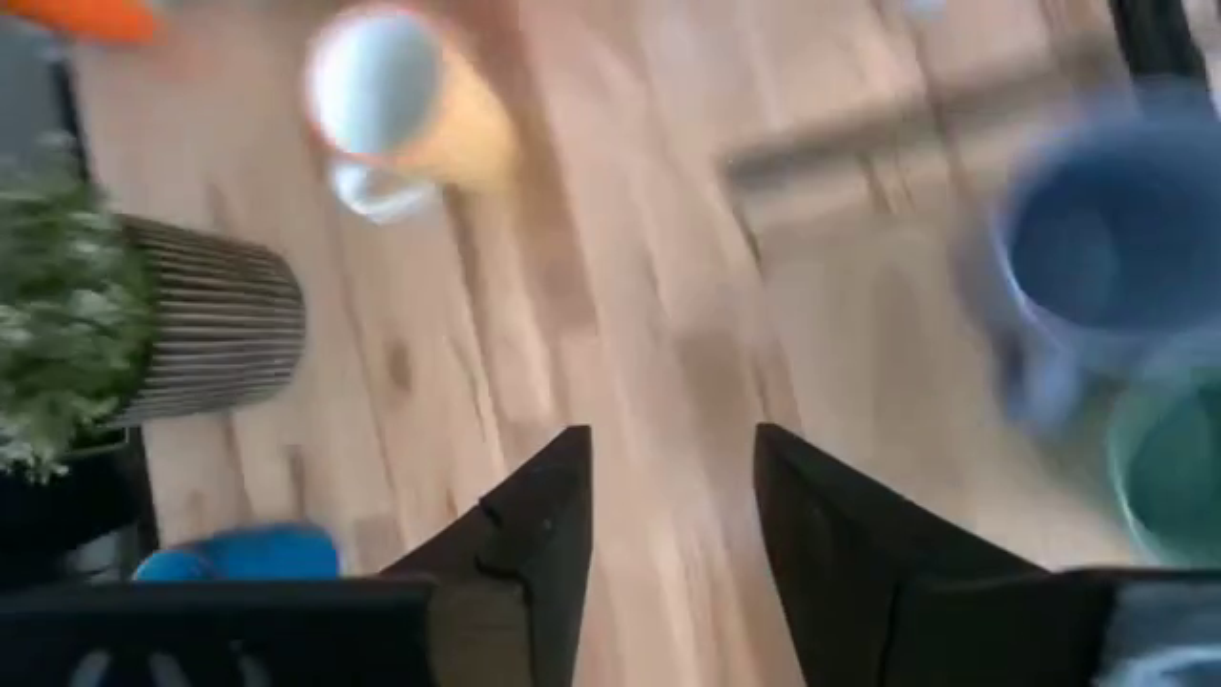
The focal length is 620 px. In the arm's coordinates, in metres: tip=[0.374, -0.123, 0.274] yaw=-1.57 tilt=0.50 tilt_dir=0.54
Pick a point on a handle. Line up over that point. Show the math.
Handle: pixel (357, 199)
Spot straight below the gripper: (763, 407)
Offset right in the image ≈ -0.233 m
Offset up in the image ≈ 0.124 m
Image right, in the arm's axes = (cos(yaw), sin(yaw)) = (cos(-1.57), sin(-1.57)) = (0.001, -1.000)
Image up, in the arm's axes = (-sin(yaw), cos(yaw)) = (1.000, 0.001)
Move = offset right * image right + offset up * image up = -0.233 * (0.001, -1.000) + 0.124 * (1.000, 0.001) = (0.124, 0.233) m
Goal = tip + move = (0.374, -0.123) + (0.124, 0.233) = (0.498, 0.110) m
Distance to move = sqrt(0.124^2 + 0.233^2) = 0.264 m
Already lined up (within 0.02 m)? 0.264 >= 0.02, so no
